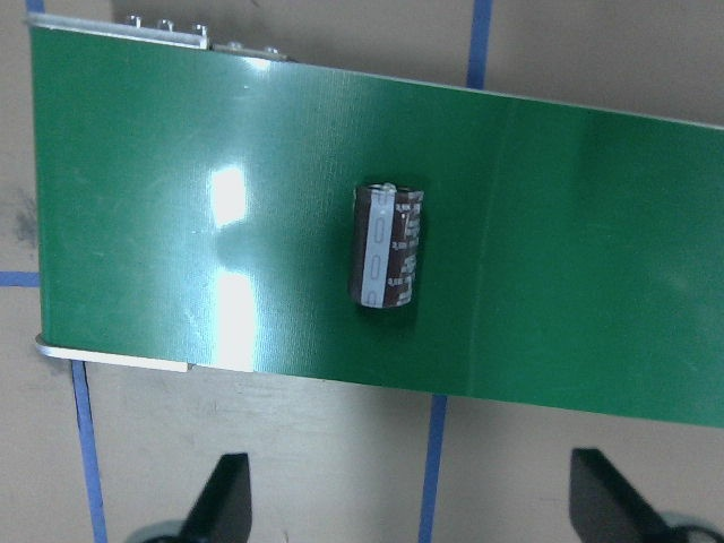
### narrower than 0.06 meters, the capacitor near (388, 209)?
Yes

### The length of the capacitor near (388, 209) is what (meters)? Round it. Number only.
0.06

